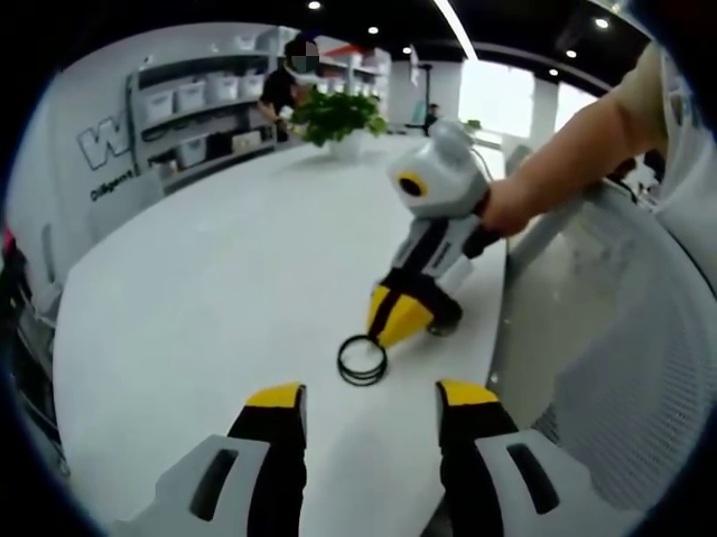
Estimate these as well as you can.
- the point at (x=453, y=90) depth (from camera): 132.3 inches
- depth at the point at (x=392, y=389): 7.4 inches
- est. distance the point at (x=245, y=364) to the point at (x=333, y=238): 9.3 inches
